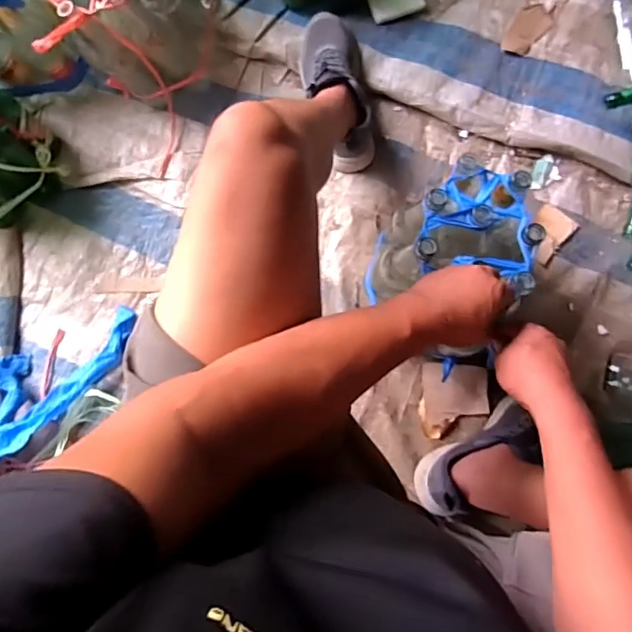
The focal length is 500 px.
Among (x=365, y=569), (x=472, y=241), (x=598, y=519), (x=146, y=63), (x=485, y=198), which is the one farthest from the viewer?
(x=146, y=63)

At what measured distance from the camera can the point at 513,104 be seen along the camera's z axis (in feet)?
2.78

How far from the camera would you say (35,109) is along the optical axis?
36.72 inches

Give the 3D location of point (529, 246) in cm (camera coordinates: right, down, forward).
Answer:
(27.0, -9.0, 61.6)

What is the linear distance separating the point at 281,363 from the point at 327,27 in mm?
681

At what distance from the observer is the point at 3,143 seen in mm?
781

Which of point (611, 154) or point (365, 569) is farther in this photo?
point (611, 154)

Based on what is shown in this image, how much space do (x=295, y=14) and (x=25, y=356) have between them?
0.77 meters

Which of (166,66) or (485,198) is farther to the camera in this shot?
(166,66)

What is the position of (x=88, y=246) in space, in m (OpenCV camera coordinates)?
(-0.394, -0.130, 0.893)

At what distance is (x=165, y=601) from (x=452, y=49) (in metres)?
0.93

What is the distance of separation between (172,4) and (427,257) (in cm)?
59.4

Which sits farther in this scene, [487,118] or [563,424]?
[487,118]

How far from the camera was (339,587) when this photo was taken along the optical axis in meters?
0.28

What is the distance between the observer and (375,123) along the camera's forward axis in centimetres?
87.2

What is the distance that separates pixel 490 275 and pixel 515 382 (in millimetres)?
111

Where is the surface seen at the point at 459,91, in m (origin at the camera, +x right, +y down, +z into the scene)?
(0.260, -0.406, 0.842)

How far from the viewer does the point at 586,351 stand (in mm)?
846

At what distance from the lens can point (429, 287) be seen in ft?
1.64

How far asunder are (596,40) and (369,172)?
1.596ft

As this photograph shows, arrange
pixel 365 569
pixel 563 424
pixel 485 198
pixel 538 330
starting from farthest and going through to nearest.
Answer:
pixel 485 198 → pixel 538 330 → pixel 563 424 → pixel 365 569

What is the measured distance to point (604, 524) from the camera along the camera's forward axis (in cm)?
40.1

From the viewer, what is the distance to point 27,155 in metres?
0.83
